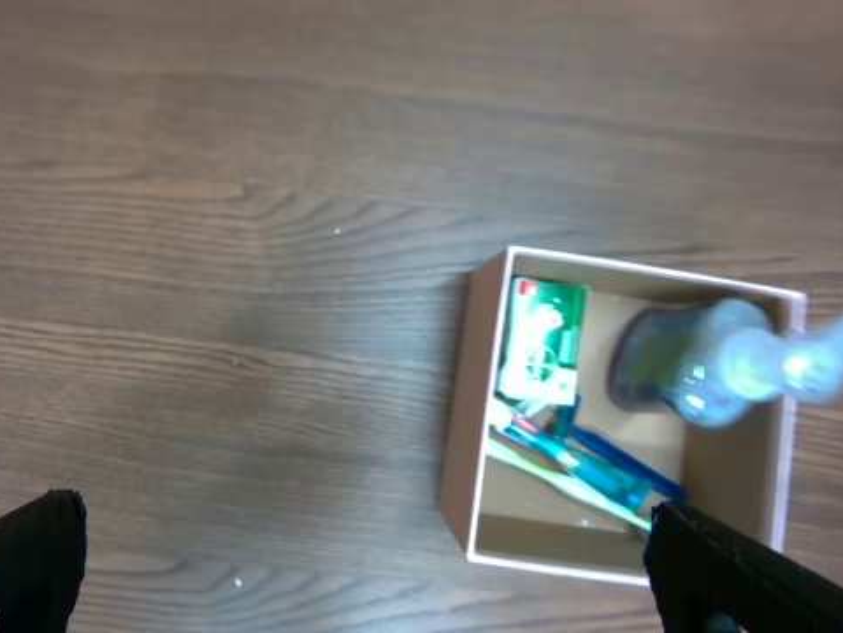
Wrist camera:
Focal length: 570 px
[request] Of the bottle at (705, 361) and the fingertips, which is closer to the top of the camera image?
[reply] the bottle at (705, 361)
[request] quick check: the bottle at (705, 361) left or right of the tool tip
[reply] right
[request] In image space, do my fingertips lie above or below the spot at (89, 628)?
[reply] above
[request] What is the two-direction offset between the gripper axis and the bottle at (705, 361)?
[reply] right: 19.4 cm and down: 9.7 cm
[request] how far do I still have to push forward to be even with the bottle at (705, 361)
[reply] 21.7 cm
